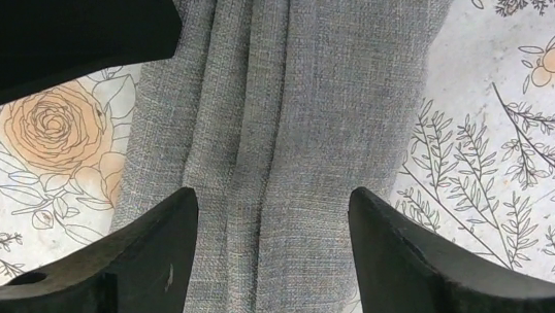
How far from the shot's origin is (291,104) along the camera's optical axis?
0.15 metres

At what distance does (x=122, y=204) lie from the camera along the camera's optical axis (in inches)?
6.84

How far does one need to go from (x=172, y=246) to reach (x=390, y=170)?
0.283ft

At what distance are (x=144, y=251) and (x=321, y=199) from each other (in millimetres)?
81

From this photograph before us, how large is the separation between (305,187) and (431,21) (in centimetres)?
7.2

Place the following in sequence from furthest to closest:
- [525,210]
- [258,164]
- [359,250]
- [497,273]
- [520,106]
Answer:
[525,210], [520,106], [258,164], [359,250], [497,273]

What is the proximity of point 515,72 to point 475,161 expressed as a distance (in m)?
0.04

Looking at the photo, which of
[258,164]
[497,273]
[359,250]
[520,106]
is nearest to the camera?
[497,273]

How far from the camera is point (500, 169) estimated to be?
18.9 centimetres

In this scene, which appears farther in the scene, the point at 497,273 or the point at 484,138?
the point at 484,138

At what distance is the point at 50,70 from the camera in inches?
3.87

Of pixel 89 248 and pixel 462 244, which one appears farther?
pixel 462 244

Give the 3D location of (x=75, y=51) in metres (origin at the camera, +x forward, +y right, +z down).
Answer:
(0.107, -0.049, -0.026)

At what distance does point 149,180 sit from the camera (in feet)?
0.55

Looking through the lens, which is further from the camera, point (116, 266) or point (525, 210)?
point (525, 210)

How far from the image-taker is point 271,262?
0.16 m

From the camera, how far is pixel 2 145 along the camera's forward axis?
0.545ft

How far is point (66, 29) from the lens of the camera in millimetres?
102

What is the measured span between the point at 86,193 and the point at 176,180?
1.57 inches

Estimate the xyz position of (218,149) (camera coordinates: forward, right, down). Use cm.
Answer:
(16.0, -2.1, -0.2)

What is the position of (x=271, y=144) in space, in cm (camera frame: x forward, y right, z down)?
(15.5, -0.2, -0.4)

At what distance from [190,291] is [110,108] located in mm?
77

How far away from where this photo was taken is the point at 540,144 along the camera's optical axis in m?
0.19
